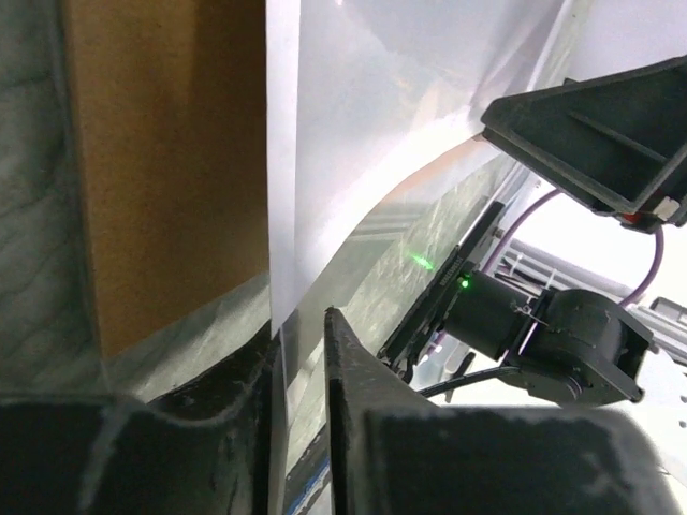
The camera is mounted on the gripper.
Tell me the distance between the camera and the surface at (531, 83). (Unit: cm) A rough figure will do. Reply in plain English. -> The surface at (531, 83) has a depth from the camera of 33 centimeters.
Depth to the surface at (480, 91), please. (Unit: cm) A rough figure will do. Reply in plain English. -> The camera's distance to the surface at (480, 91) comes out to 24 centimeters.
How far is the surface at (480, 91) located from the surface at (673, 21), in cm? A rough figure will do. Reply in plain English. -> Straight-line distance, the surface at (480, 91) to the surface at (673, 21): 32 centimeters.
